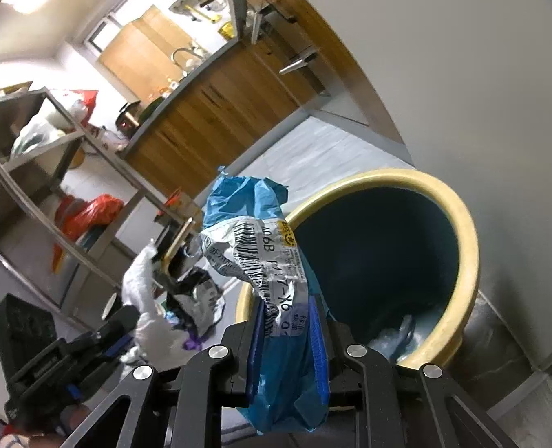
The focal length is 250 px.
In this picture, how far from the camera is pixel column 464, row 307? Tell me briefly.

The scene depth at pixel column 464, row 307 is 117 millimeters.

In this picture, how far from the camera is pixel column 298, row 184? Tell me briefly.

The scene depth at pixel column 298, row 184 is 1050 millimeters.

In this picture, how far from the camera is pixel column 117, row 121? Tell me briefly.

The scene depth at pixel column 117, row 121 is 1627 millimeters.

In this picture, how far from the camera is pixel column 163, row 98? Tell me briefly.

The scene depth at pixel column 163, row 98 is 1520 millimeters.

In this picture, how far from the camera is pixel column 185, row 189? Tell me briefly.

The scene depth at pixel column 185, row 189 is 1849 millimeters.

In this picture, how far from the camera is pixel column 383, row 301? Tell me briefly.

The scene depth at pixel column 383, row 301 is 379 millimeters.

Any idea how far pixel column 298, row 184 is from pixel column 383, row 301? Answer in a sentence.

The straight-line distance between pixel column 298, row 184 and pixel column 383, row 301 is 738 millimeters.

